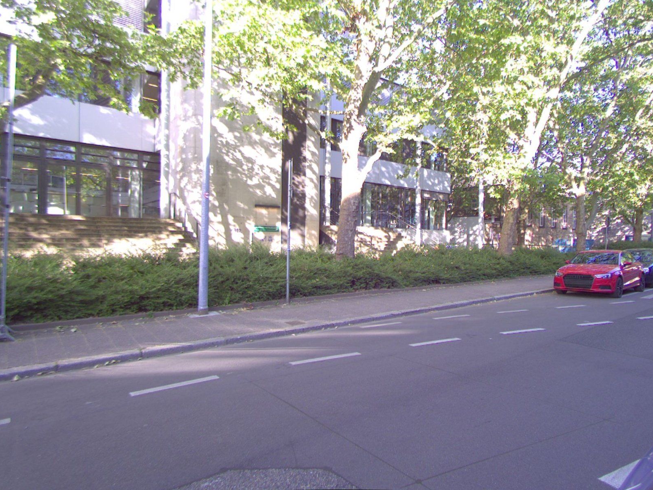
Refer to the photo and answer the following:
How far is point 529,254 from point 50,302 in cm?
1680

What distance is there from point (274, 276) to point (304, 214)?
32.8 ft

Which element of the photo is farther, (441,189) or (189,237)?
(441,189)

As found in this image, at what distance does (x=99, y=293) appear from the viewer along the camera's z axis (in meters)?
7.42

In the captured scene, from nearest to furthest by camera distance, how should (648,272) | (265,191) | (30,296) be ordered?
1. (30,296)
2. (648,272)
3. (265,191)

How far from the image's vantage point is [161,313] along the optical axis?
7.79 meters

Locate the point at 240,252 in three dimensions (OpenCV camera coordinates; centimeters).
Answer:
(-221, 18, 1052)

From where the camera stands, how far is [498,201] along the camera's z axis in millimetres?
44814

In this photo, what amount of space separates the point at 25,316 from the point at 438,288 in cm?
1016

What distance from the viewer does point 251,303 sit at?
8.83m

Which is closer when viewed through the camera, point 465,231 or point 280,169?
point 280,169

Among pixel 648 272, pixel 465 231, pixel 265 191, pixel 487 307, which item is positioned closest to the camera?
pixel 487 307

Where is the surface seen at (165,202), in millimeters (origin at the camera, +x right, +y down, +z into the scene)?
(-6445, -1633, 16506)

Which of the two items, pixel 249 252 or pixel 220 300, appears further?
pixel 249 252

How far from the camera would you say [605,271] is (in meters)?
11.6

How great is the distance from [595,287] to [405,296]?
590 centimetres

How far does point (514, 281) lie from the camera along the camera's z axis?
576 inches

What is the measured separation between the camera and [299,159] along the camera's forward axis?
19.2 meters

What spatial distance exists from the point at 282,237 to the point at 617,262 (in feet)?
42.3

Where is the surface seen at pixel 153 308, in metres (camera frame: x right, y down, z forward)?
(-3.28, 1.15, 7.88)

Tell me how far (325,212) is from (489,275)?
364 inches

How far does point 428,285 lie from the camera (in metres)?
12.6

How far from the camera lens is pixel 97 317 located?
7180 millimetres
